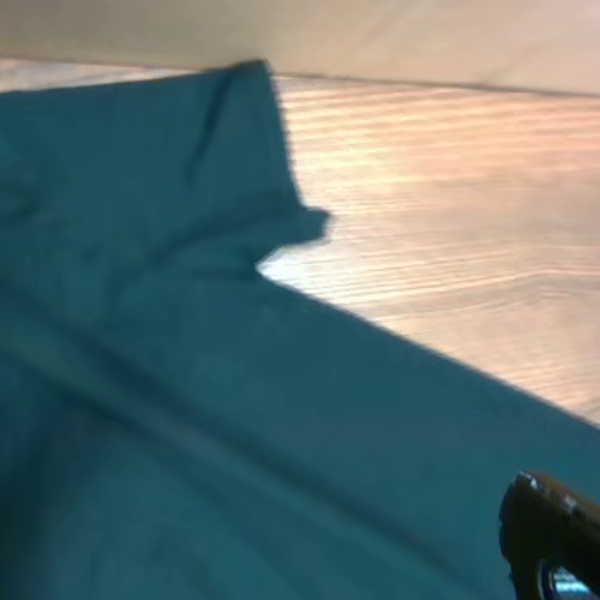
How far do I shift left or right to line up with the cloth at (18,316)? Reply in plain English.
Maybe 12.4 cm left.

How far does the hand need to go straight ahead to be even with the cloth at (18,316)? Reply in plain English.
About 20.0 cm.

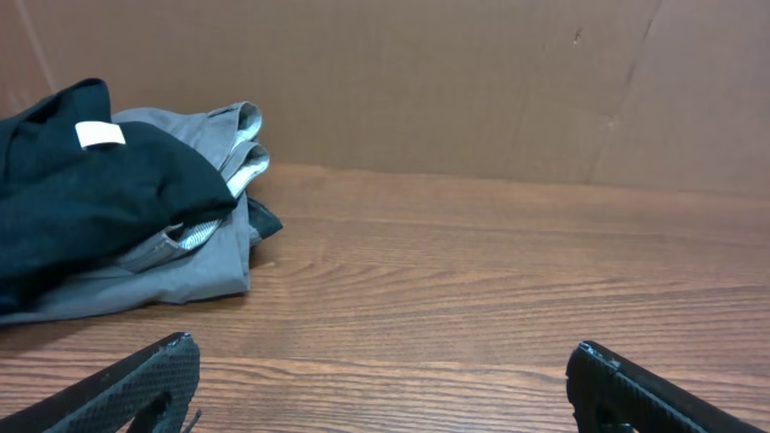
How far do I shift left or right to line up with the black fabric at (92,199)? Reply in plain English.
Maybe 21.4 cm left.

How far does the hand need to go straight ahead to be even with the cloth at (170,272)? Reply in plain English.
About 18.6 cm.

